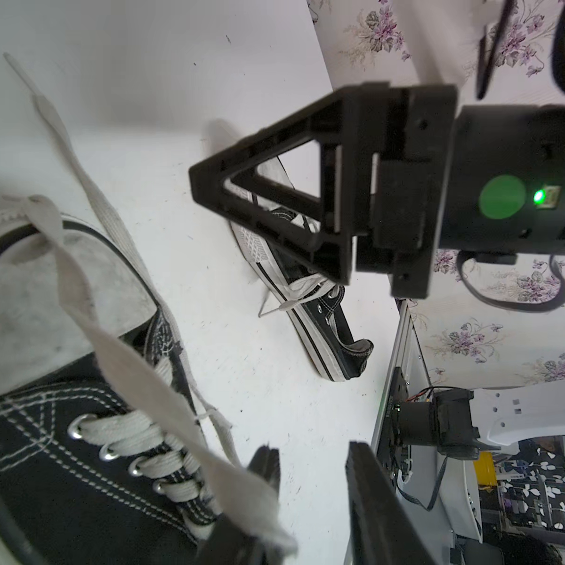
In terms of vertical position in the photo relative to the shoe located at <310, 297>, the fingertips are further down.
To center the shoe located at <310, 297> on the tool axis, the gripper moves 0.005 m to the left and 0.056 m down.
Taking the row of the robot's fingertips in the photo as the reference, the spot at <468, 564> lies below it.
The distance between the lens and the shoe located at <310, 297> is 0.287 m.
